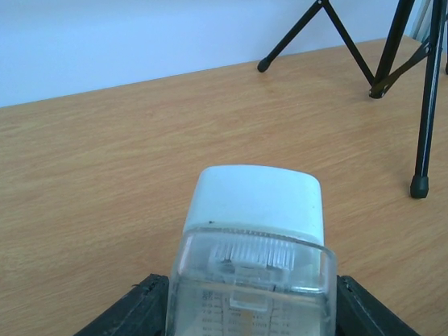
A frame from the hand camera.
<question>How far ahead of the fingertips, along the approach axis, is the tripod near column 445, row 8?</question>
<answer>Roughly 309 mm ahead of the tips.</answer>
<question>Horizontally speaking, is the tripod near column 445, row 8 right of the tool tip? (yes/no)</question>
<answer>Yes.</answer>
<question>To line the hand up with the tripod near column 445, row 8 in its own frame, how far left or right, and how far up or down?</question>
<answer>Go 202 mm to the right and 94 mm up.</answer>
